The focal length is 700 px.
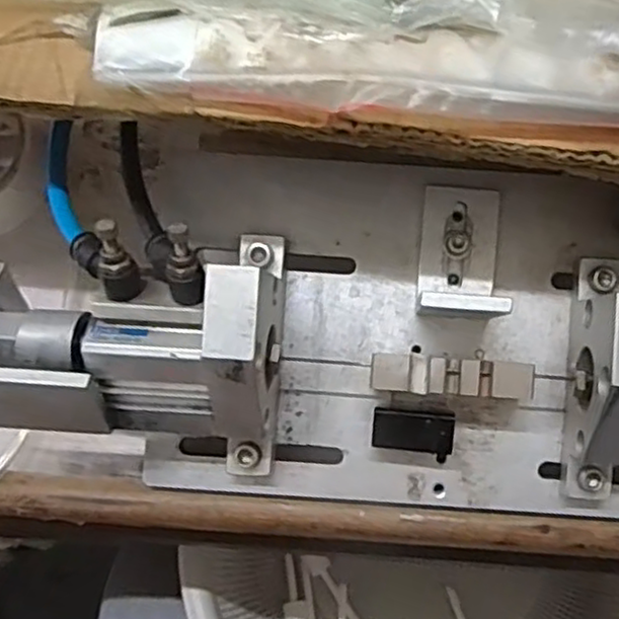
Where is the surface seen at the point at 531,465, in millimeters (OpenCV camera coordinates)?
(106, 74, 320)

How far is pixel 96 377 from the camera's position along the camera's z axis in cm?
28.9

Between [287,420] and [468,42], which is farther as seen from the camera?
[287,420]

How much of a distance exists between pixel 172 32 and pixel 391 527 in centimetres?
23.0

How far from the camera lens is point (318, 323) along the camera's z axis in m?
0.34

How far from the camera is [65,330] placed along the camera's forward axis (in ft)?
1.00

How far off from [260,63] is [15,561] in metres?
0.96

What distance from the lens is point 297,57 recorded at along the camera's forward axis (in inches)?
9.72

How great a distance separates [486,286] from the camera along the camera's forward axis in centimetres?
32.1

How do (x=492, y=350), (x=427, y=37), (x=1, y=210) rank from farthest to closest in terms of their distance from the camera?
1. (x=1, y=210)
2. (x=492, y=350)
3. (x=427, y=37)

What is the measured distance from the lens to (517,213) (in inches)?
12.91

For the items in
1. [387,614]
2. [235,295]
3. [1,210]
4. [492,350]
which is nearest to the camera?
[235,295]

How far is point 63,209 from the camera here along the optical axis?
313 mm

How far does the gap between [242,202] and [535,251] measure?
0.464ft

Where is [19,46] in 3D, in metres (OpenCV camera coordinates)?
(-0.104, -0.096, 0.277)

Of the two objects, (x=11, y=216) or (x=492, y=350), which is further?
(x=11, y=216)

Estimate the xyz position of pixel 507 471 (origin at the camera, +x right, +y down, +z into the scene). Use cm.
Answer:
(9.5, 7.7, 32.1)

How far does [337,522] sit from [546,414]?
11.2 centimetres

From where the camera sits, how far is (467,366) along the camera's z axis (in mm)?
292

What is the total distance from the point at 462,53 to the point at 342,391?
0.16 metres

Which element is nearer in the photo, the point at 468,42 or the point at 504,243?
the point at 468,42

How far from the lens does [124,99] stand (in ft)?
0.86

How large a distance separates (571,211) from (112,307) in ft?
0.69
